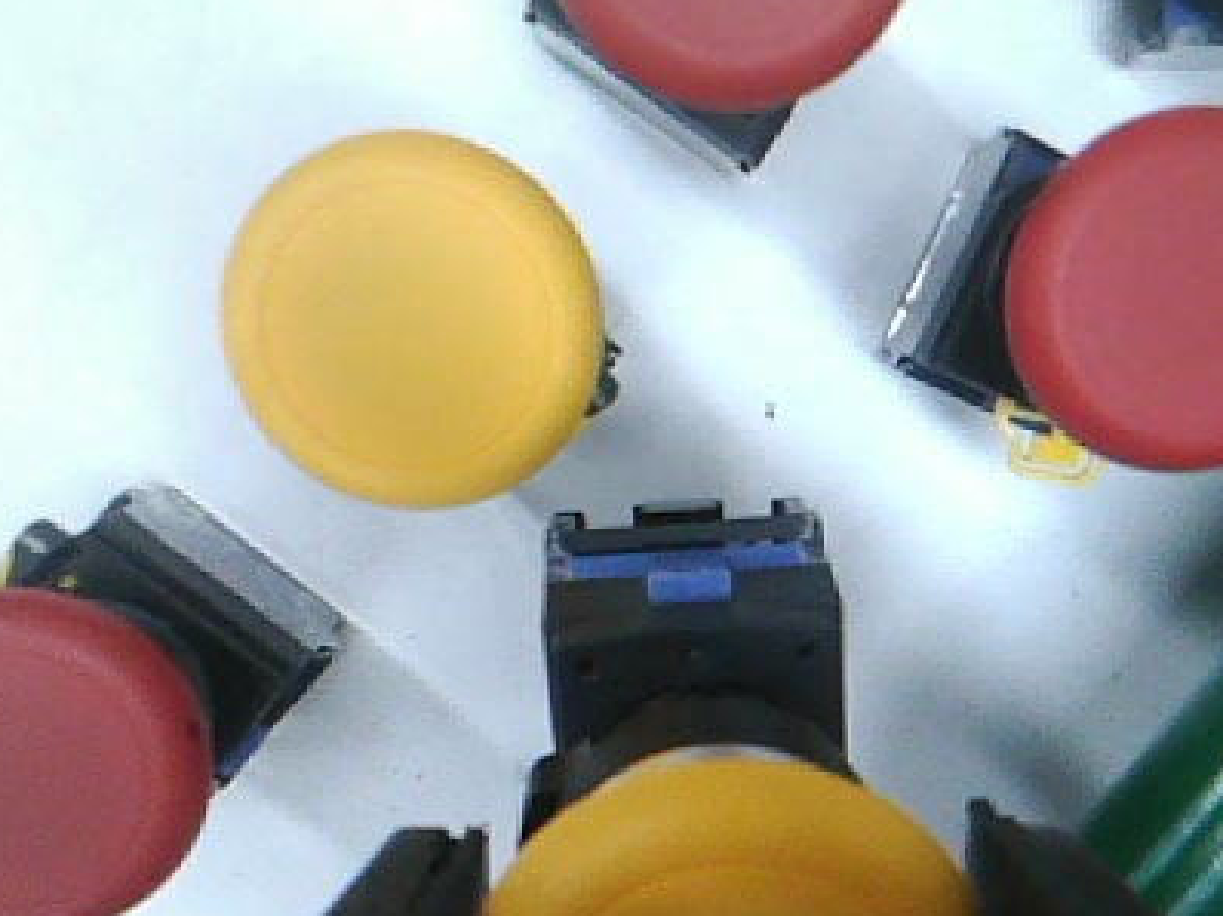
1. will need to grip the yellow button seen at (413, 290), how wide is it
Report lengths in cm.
The estimated width of the yellow button seen at (413, 290) is 3.8 centimetres.
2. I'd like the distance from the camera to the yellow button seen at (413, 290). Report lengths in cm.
The estimated depth of the yellow button seen at (413, 290) from the camera is 15.2 centimetres.
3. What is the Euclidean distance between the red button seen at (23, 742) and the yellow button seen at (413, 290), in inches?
Going straight from the red button seen at (23, 742) to the yellow button seen at (413, 290) covers 2.5 inches.
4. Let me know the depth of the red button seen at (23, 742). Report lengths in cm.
Relative to the camera, the red button seen at (23, 742) sits at a depth of 16.0 centimetres.
